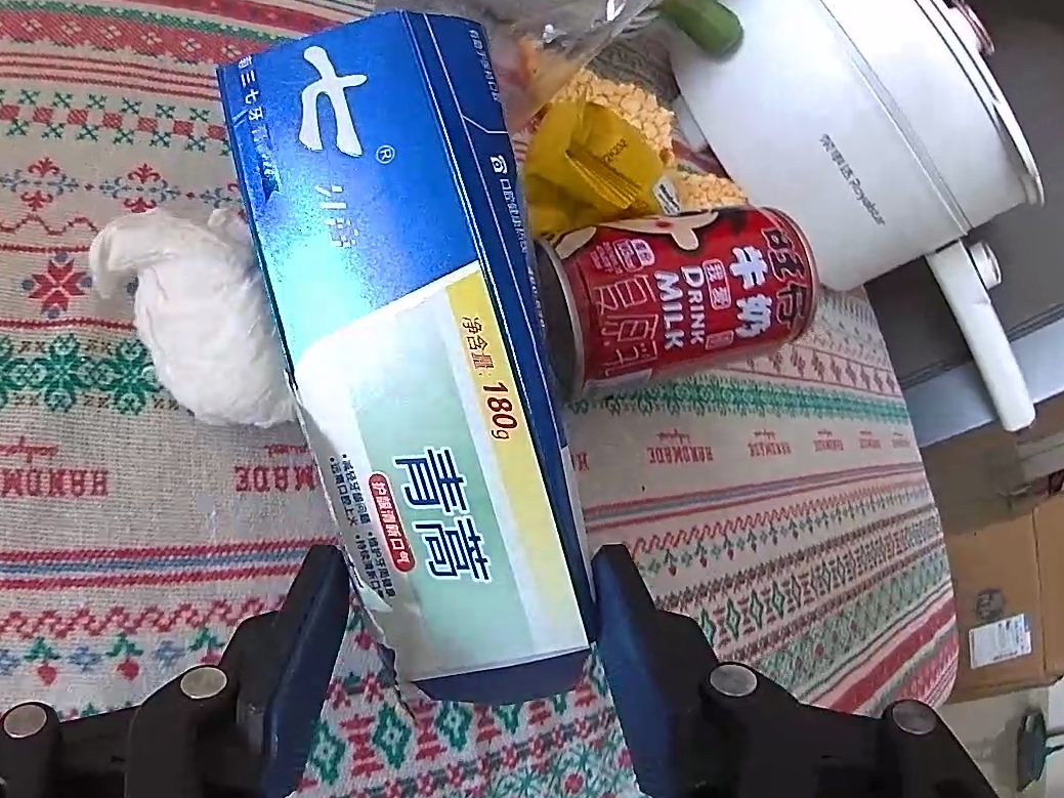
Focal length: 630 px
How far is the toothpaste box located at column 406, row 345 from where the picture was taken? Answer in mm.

Approx. 97 mm.

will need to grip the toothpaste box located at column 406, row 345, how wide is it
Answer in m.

Approx. 0.043 m.

